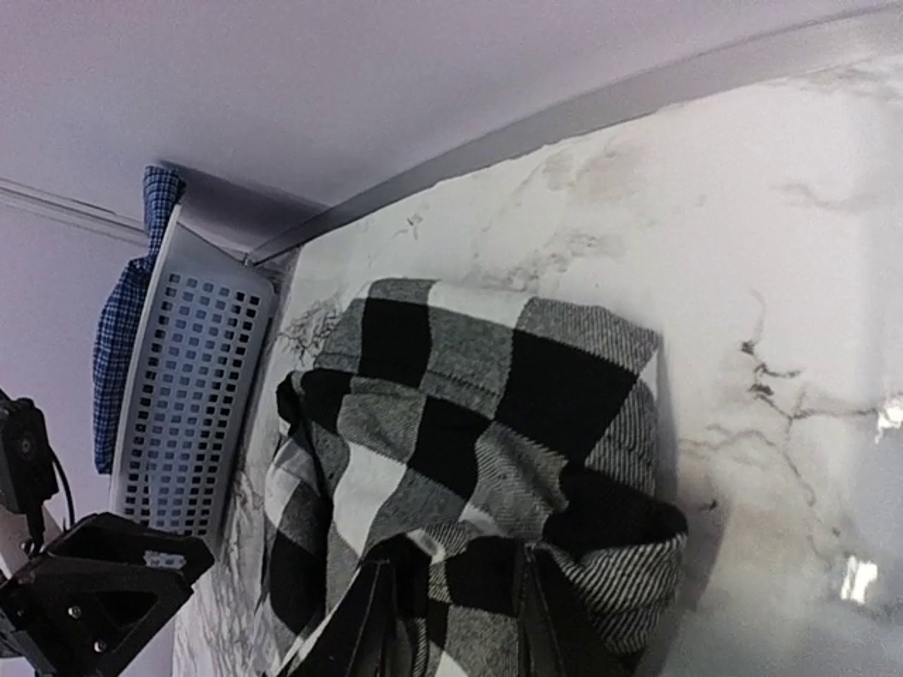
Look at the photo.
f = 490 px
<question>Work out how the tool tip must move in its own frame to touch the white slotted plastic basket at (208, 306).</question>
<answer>174 millimeters to the left, 41 millimeters down, 252 millimeters forward</answer>
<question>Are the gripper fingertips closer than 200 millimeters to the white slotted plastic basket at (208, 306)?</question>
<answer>No</answer>
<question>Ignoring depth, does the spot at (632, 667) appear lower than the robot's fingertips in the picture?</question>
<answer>Yes</answer>
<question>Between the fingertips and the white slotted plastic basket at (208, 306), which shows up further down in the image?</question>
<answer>The fingertips</answer>
